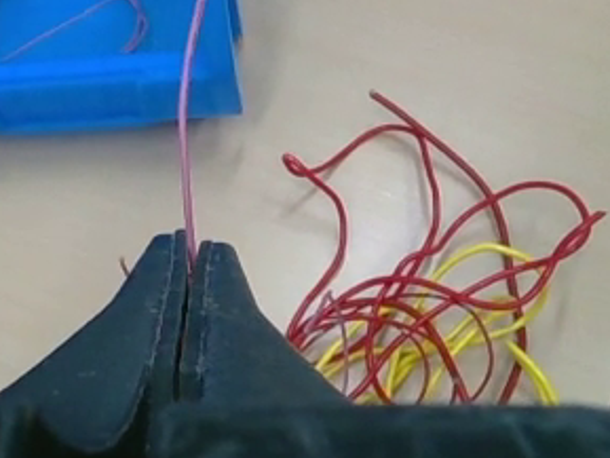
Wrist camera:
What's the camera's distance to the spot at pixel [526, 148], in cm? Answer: 37.8 centimeters.
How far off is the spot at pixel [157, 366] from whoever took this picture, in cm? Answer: 8.8 centimeters.
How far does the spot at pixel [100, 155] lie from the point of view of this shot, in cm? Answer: 38.1 centimeters.
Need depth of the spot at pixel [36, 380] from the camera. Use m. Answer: 0.084 meters.
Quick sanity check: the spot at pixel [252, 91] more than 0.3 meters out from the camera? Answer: Yes.
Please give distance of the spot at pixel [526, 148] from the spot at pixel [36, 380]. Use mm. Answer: 324 millimeters.
